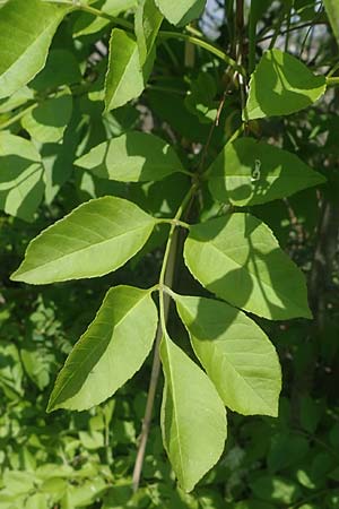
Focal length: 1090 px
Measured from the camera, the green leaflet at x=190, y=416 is 19.0 inches away.
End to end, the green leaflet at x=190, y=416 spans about 2.7 inches.
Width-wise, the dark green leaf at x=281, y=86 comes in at 1.3 inches.
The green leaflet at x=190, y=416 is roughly 1.1 inches across.
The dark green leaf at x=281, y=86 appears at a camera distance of 18.9 inches.
